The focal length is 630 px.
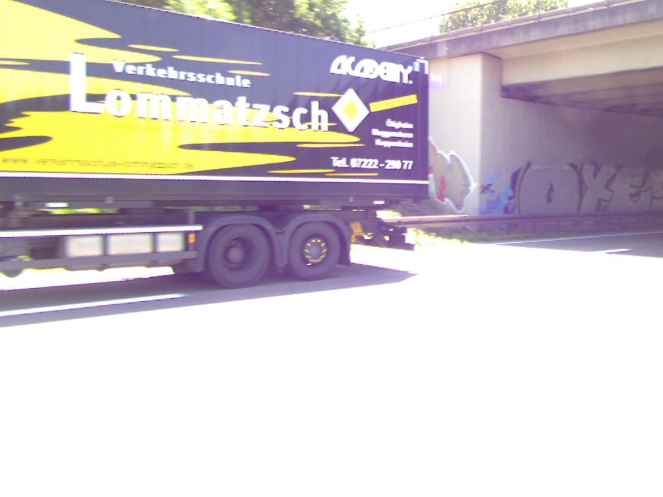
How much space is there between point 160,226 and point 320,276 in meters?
2.88

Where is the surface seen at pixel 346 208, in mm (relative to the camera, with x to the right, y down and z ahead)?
(336, -789, 12941)

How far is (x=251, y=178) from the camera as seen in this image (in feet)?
32.6

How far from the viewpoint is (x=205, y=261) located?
1012 centimetres

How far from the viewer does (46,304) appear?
29.3ft

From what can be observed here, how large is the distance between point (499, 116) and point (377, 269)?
40.5ft

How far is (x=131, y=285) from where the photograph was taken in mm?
10455

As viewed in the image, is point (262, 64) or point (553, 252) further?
point (553, 252)

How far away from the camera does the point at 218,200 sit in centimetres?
1005

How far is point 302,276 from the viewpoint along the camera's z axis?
37.2 ft

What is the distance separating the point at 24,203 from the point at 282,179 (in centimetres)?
352

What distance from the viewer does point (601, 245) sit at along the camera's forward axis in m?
16.4

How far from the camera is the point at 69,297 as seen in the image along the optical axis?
9342mm

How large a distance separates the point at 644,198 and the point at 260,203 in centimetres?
2312

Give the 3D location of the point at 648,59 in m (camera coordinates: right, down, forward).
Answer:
(9.45, -5.42, 17.45)

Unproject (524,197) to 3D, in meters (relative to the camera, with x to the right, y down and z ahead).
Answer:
(7.23, -1.84, 22.97)

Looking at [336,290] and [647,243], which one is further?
[647,243]

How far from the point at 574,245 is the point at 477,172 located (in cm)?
617

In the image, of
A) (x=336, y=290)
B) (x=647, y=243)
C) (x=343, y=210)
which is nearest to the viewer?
(x=336, y=290)

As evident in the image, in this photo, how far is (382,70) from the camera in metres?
11.1

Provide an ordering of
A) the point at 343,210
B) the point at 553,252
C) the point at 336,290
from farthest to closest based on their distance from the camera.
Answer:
the point at 553,252 > the point at 343,210 > the point at 336,290

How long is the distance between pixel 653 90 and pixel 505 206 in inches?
300

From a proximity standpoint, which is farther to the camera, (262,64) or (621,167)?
(621,167)
